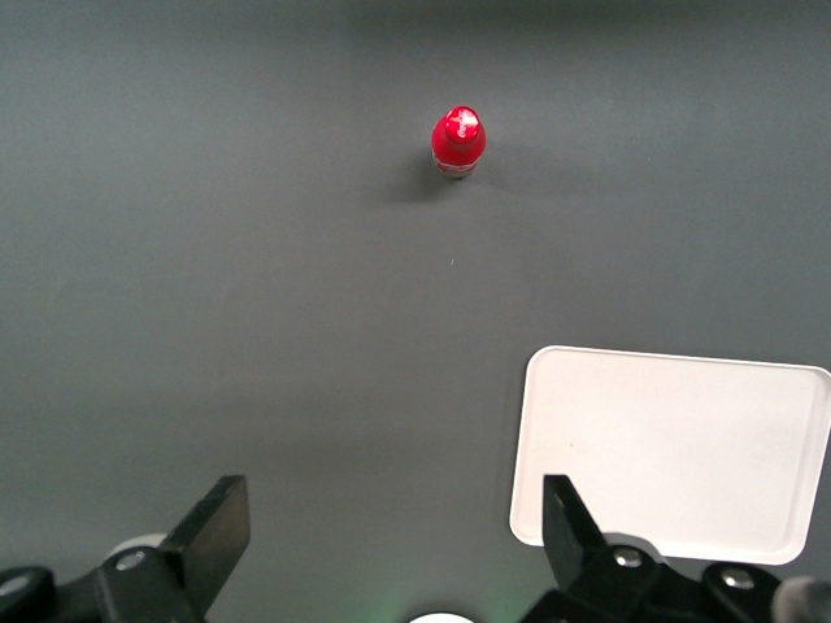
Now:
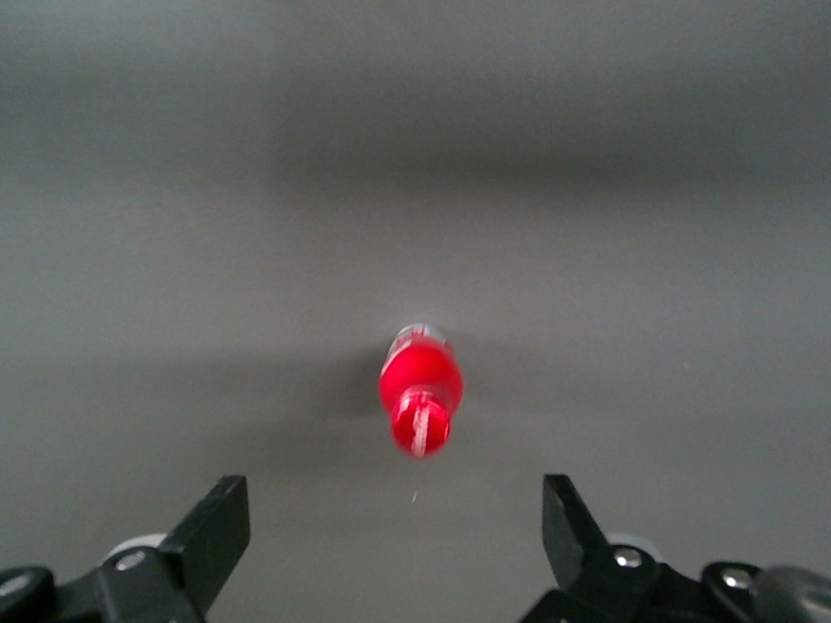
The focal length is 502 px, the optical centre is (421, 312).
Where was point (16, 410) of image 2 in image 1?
[170, 202]
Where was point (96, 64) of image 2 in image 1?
out of view
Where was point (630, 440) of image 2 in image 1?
[606, 218]
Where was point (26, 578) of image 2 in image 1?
on the gripper
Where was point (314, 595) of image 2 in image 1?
[379, 337]
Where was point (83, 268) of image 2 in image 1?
[214, 96]
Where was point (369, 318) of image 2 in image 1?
[415, 128]
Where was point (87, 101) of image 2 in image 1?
out of view
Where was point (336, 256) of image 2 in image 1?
[392, 82]
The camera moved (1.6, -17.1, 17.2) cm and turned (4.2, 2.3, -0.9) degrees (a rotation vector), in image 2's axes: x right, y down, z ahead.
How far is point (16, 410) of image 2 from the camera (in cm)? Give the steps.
Match in image 1: (170, 202)
Lens distortion: small
Corrected for the turn = (170, 202) rotated by (-4.2, -2.3, 0.9) degrees = (149, 234)
Parallax in y = 234 - 410 = -176 px
Pixels from centre = 234 - 312 = -78 px
Depth = (focal length × move down - pixels from centre × move ahead) / parallax = (502 × (-17.1) - (-78) × 17.2) / (-176) = (-8584.2 - (-1341.6)) / (-176) = -7242.6 / (-176) = 41.2 cm
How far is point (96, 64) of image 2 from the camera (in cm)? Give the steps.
Match in image 1: out of view, so can't triangulate
Depth ≈ 37.5 cm
